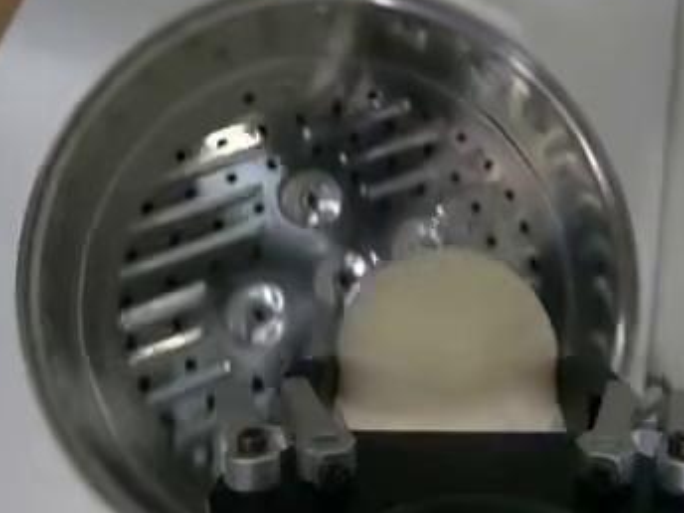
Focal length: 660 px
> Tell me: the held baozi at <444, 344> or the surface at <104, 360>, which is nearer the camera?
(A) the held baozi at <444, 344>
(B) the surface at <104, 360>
A
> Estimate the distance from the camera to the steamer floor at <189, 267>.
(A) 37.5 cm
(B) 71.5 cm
A
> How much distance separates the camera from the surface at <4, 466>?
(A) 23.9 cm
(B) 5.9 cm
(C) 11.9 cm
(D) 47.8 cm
D
